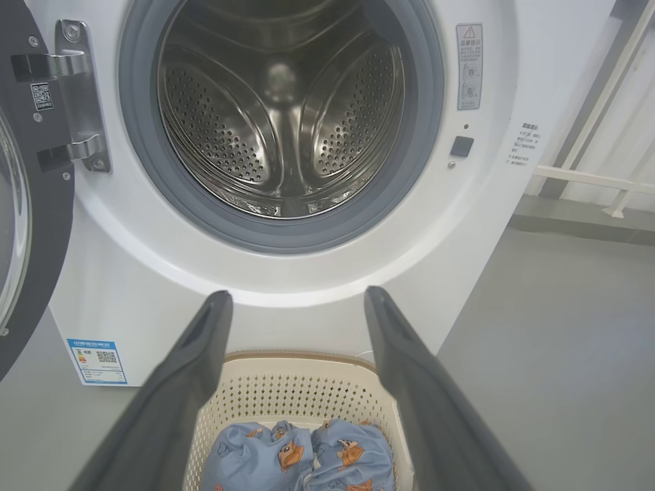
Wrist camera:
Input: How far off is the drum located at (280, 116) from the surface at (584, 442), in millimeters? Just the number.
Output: 781
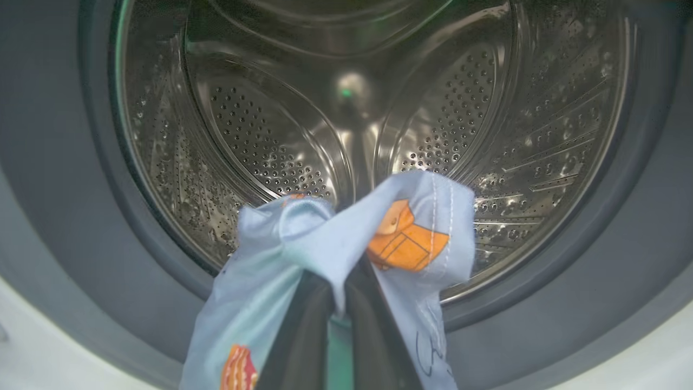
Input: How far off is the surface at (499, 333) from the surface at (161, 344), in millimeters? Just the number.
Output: 206
